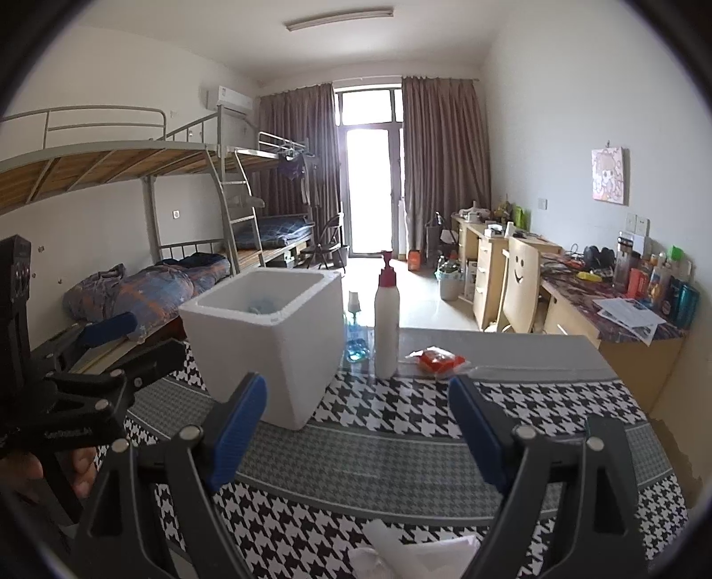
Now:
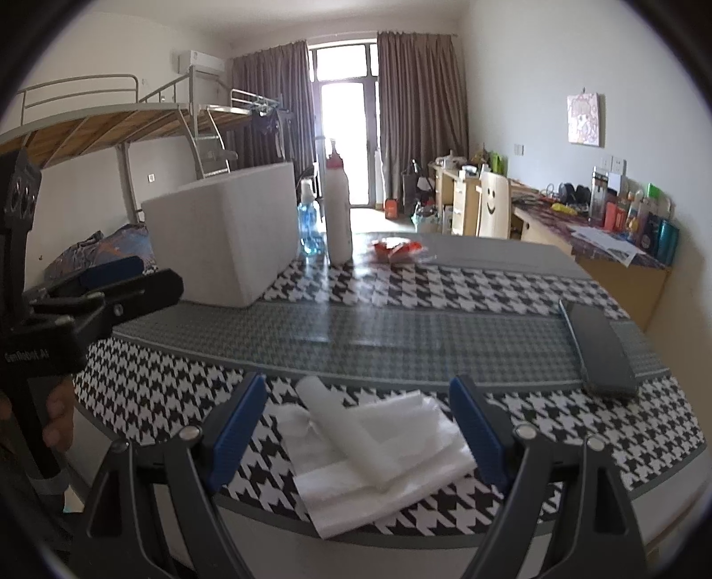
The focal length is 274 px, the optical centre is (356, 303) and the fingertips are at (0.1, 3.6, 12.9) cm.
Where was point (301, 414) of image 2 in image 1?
[369, 553]
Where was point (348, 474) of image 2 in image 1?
out of view
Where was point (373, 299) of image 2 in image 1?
[422, 428]
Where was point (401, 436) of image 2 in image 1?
[447, 565]
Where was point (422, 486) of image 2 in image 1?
out of view
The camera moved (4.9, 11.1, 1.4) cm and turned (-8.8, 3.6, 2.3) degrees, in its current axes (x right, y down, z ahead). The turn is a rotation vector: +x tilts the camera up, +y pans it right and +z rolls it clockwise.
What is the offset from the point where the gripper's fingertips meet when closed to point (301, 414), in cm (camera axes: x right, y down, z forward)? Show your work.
Same point in image 1: (369, 553)
Lens distortion: too large to triangulate
Depth by eye: about 18.6 cm
Right of the camera: about -4.1 cm
Down from the camera: about 8.1 cm
From the fingertips = (right, down, depth) - fingertips = (-4.1, 8.1, 18.6) - (0.1, 3.6, 12.9) = (-4.2, 4.5, 5.7) cm
If I closed now, would that point be between the fingertips? no
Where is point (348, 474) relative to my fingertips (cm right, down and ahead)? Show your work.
Same point in image 1: out of view, so can't triangulate
Depth by eye: about 14.5 cm
Right of the camera: about -0.5 cm
Down from the camera: about 10.5 cm
From the fingertips = (right, down, depth) - fingertips = (-0.5, 10.5, 14.5) - (0.1, 3.6, 12.9) = (-0.6, 6.9, 1.6) cm
If I closed now, would that point be between the fingertips? no
